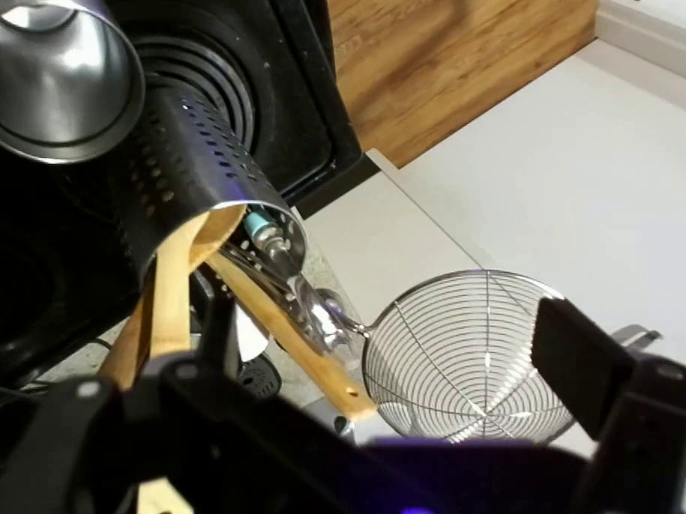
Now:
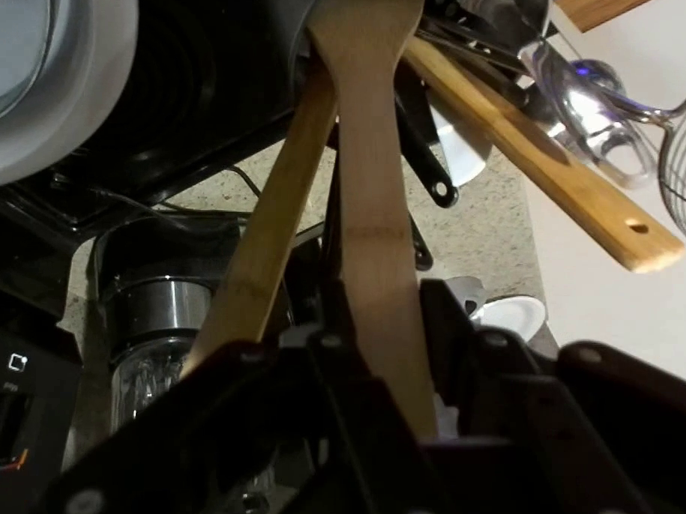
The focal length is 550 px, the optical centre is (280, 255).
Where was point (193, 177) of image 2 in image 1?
[58, 356]
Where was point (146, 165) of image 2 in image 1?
[13, 353]
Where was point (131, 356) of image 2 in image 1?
out of view
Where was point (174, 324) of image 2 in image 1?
hidden
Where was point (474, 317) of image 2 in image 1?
[346, 431]
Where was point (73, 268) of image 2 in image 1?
out of view
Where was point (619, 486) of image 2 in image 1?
on the gripper
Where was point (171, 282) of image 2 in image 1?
hidden
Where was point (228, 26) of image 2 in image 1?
[70, 239]
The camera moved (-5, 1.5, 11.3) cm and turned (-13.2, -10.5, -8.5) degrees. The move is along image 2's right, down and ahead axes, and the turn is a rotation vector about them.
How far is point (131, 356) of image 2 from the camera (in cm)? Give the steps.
Match in image 1: out of view, so can't triangulate
Depth by eye ≈ 55.5 cm
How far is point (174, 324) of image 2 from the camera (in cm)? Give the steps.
Match in image 1: hidden, so can't triangulate
Depth by eye ≈ 55.9 cm
